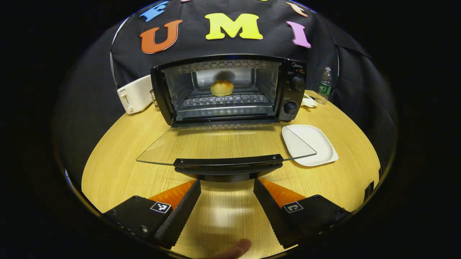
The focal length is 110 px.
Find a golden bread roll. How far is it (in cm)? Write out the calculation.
Position in the image: (223, 86)
Endpoints: (210, 88), (233, 88)
Apparent span = 233 - 210 = 23 px
Actual span: about 6.4 cm
Depth = focal length * actual span / apparent span = 110 * 6.4 / 23 = 30.6 cm
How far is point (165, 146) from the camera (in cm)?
24.2
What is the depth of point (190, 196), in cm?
10.1
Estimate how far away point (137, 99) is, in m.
0.344
